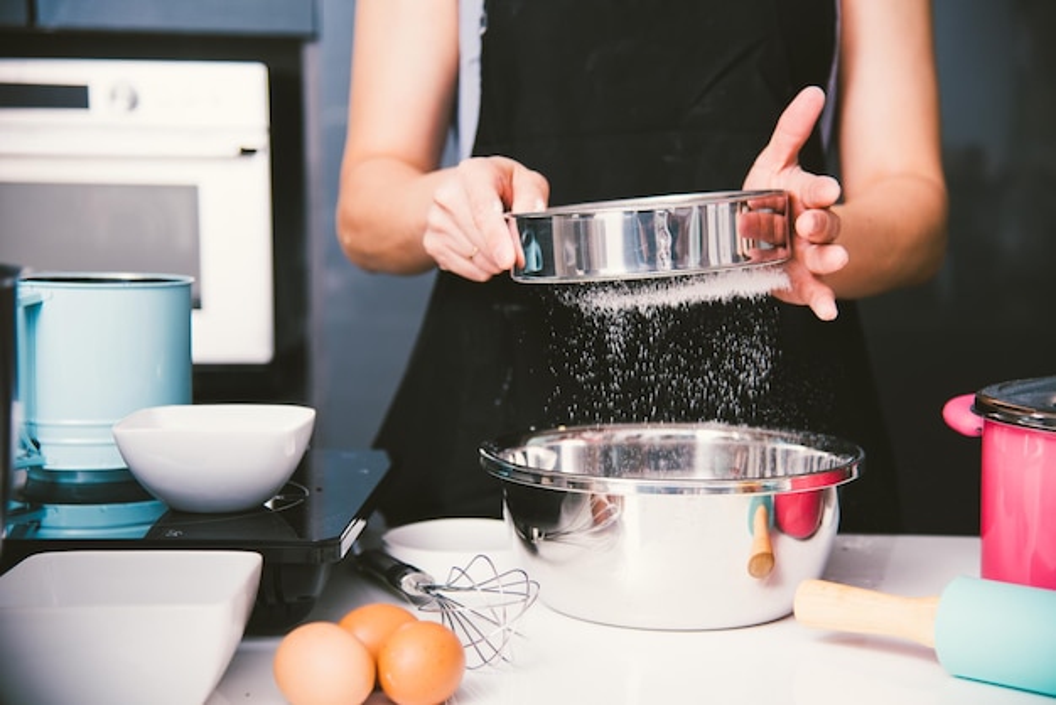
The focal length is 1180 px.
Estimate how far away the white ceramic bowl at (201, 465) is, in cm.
83.3
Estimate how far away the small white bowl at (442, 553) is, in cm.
100.7
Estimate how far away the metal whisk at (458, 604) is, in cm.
86.5
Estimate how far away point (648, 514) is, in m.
0.802
